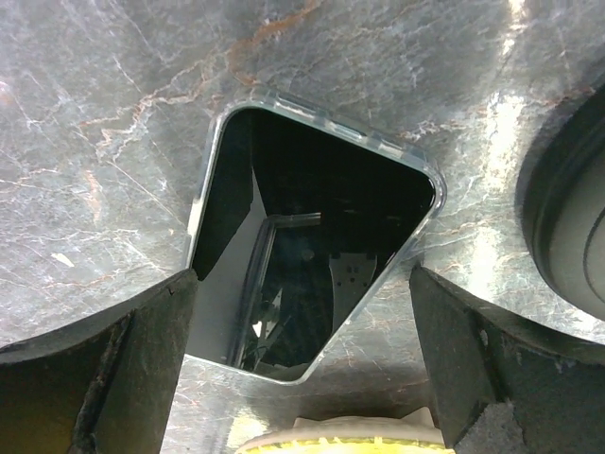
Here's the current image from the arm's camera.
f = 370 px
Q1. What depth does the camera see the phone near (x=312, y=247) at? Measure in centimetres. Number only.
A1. 14.4

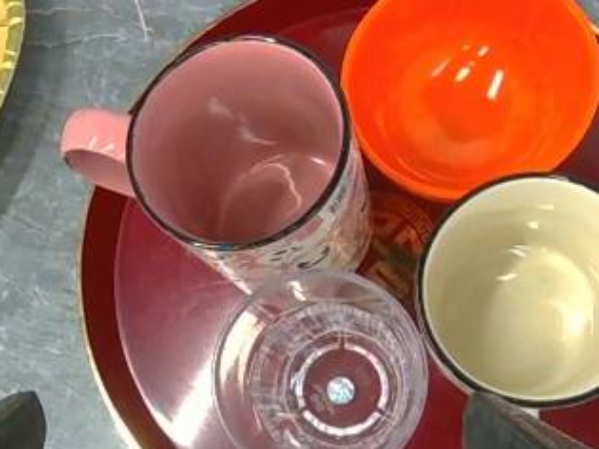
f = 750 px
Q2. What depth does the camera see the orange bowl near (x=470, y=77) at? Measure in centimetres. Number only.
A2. 36.4

